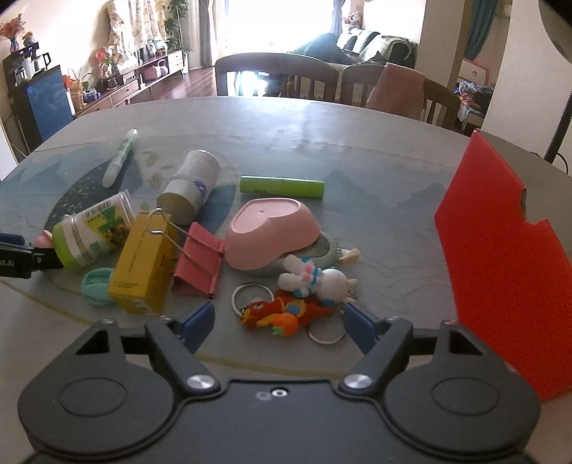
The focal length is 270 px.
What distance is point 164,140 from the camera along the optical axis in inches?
12.88

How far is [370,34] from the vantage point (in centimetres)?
188.0

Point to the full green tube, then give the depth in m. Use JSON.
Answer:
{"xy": [282, 187], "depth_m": 0.239}

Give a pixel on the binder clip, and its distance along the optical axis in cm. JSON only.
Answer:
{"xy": [198, 258], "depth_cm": 17.6}

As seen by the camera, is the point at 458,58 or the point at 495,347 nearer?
the point at 495,347

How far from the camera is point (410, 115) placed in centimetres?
75.9

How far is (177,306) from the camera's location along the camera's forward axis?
168 mm

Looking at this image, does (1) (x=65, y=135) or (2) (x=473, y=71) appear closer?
(1) (x=65, y=135)

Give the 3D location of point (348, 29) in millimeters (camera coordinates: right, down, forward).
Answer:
(1029, -3333, 3045)

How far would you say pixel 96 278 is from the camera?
0.525 ft

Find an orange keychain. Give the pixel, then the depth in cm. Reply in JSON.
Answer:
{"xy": [282, 312], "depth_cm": 15.6}

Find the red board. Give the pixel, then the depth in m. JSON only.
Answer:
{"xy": [501, 271], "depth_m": 0.123}

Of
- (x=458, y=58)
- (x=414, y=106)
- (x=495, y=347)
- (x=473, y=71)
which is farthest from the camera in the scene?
(x=473, y=71)

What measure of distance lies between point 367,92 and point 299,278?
2.843 ft

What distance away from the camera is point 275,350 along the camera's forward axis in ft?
0.501

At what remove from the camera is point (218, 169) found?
24.3cm

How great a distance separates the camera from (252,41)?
134.02 inches

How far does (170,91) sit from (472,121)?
3697 millimetres

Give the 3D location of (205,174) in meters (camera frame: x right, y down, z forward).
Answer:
(-0.067, -0.062, 0.224)

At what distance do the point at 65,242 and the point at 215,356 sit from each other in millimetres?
146
